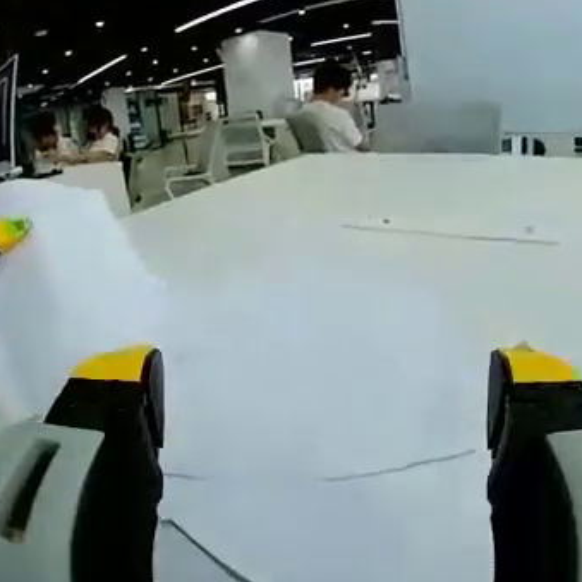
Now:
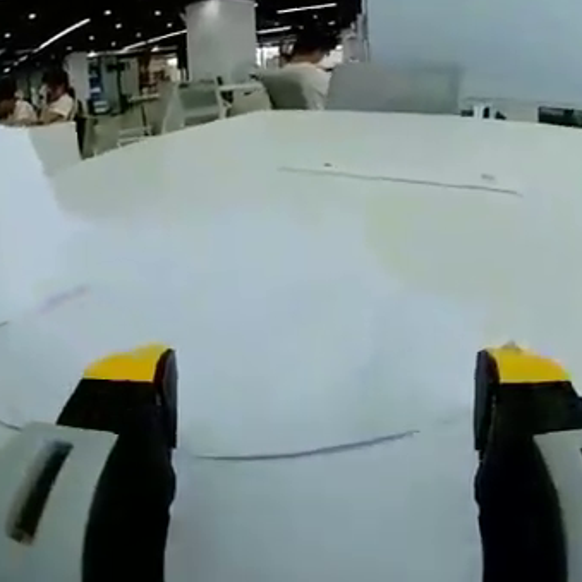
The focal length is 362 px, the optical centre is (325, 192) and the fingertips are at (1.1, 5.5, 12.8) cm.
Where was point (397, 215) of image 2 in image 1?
[448, 268]
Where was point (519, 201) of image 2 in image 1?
[560, 243]
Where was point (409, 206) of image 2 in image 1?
[458, 259]
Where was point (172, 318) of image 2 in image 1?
[243, 365]
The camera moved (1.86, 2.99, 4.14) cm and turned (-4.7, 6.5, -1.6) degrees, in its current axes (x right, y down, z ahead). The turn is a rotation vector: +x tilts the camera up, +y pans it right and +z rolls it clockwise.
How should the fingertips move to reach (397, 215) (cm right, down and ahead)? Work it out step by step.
In image 1: (448, 268)
Lens distortion: too large to triangulate
Depth by eye ≈ 30.0 cm
Right of the camera = (x - centre x) · depth / focal length = (397 - 325) · 30.0 / 362 = 6.0 cm
Down from the camera = (y - centre y) · depth / focal length = (215 - 192) · 30.0 / 362 = 1.9 cm
Offset = (right, down, depth) - fingertips = (6.0, 1.9, 30.0) - (1.1, 5.5, 12.8) = (4.9, -3.6, 17.2) cm
Is that point where the fingertips would close? no
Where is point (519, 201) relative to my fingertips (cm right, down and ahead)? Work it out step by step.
In image 1: (560, 243)
Lens distortion: too large to triangulate
Depth by eye ≈ 31.6 cm
Right of the camera ≈ 18.8 cm
Down from the camera ≈ 0.9 cm
Offset = (right, down, depth) - fingertips = (18.8, 0.9, 31.6) - (1.1, 5.5, 12.8) = (17.7, -4.6, 18.8) cm
Is that point where the fingertips would close? no
